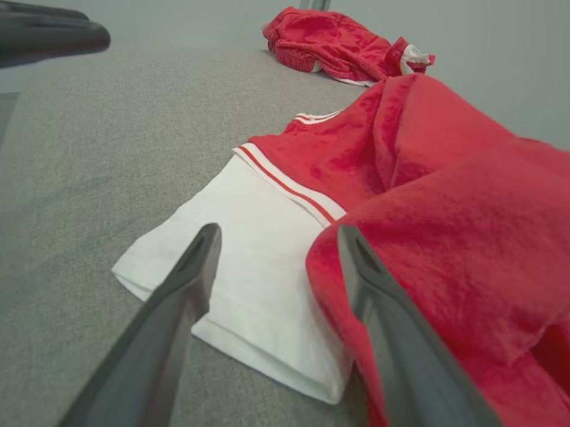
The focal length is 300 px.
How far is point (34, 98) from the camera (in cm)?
29.1
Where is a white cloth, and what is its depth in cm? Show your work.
Position in the image: (257, 264)
Edges: (215, 347), (321, 215)
Size in pixels = sqrt((321 - 215)**2 + (347 - 215)**2) = 169 px
Physical size ~ 10.4 cm
Distance from the camera = focal length * physical size / size in pixels = 300 * 10.4 / 169 = 18.5 cm
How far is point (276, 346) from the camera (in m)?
0.147
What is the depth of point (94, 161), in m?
0.228
